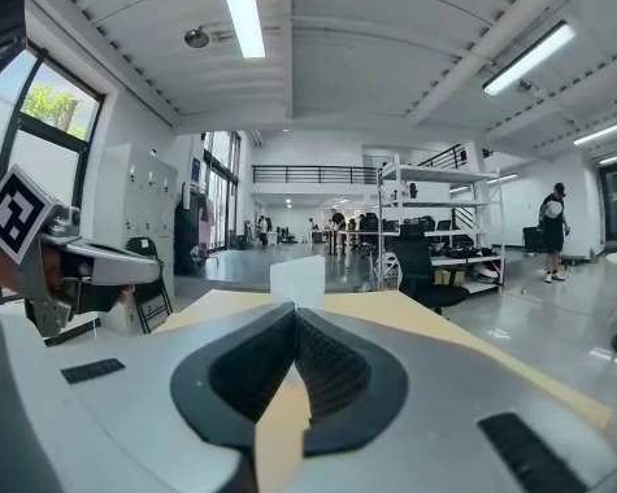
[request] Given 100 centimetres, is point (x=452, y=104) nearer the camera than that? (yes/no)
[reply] No.
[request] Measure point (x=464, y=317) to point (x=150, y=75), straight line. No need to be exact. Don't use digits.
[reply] Four hundred sixty-six centimetres.
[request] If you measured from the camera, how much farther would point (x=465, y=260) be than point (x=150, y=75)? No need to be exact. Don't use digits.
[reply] Ninety-one centimetres.
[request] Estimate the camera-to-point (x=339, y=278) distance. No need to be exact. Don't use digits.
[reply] Two hundred ninety-six centimetres.
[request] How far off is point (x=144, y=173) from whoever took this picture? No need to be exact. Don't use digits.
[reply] One hundred forty-seven centimetres.
